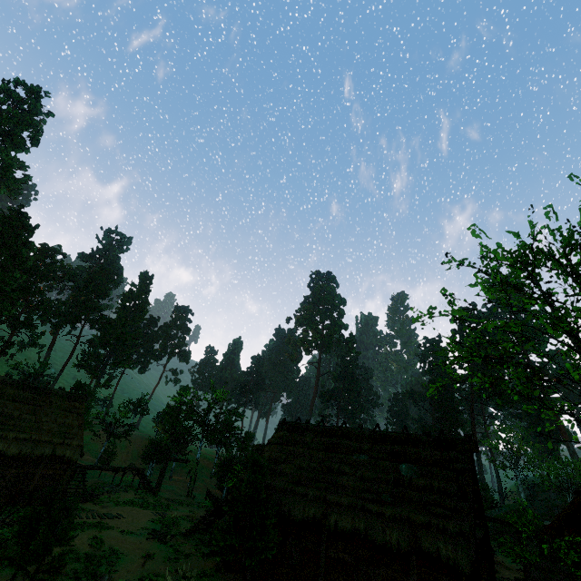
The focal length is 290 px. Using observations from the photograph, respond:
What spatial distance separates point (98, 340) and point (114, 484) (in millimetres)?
37037

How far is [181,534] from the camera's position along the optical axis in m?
19.3

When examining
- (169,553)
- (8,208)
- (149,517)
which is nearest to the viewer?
(169,553)

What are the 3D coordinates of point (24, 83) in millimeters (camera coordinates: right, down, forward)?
(-53254, -41279, 58062)

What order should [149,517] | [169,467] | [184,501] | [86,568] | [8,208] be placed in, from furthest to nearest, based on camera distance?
[169,467], [8,208], [184,501], [149,517], [86,568]

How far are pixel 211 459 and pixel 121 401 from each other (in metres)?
35.8

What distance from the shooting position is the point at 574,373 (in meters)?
9.40

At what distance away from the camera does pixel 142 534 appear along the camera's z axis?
18719 mm

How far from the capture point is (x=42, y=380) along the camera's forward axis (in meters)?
49.4

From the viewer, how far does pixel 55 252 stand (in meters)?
54.5

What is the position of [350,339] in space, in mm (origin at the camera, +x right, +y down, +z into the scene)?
(16235, 13062, 78125)

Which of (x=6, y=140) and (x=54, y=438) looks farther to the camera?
(x=6, y=140)

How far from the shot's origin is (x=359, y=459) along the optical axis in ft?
54.1

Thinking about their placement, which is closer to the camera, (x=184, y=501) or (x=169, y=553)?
(x=169, y=553)

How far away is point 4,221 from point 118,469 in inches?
1574

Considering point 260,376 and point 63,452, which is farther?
point 260,376

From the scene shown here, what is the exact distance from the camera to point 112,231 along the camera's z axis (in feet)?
232

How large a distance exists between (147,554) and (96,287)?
54.9m

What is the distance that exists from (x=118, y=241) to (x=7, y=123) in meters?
28.4

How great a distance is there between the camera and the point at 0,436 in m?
20.3

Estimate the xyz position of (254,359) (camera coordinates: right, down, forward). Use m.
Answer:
(-9.52, 18.44, 77.12)

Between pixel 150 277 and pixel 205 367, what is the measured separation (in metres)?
26.8

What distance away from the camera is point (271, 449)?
1952 centimetres
